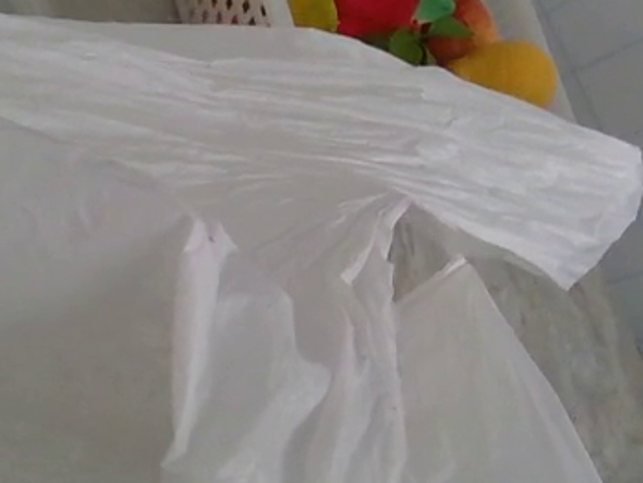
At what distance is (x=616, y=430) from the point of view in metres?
0.63

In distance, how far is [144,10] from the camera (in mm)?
407

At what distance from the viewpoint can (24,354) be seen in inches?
9.57

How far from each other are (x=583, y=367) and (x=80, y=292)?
0.50 metres

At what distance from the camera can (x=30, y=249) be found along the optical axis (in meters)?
0.23

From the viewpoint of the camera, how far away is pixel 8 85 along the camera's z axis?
0.22 meters

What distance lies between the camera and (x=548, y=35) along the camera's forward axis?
2.548ft

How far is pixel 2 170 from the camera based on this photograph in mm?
225

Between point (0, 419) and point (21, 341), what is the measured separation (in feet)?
0.10

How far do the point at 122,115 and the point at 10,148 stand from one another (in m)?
0.04

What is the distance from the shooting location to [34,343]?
0.24 metres

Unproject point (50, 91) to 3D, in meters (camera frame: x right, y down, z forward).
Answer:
(-0.087, -0.048, 0.223)

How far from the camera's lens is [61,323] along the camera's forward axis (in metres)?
0.24

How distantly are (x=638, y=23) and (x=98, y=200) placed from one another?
2.126ft

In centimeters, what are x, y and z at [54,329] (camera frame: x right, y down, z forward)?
(-9.3, 3.1, 24.2)

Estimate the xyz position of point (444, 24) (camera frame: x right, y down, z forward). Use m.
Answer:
(0.074, -0.132, 0.455)
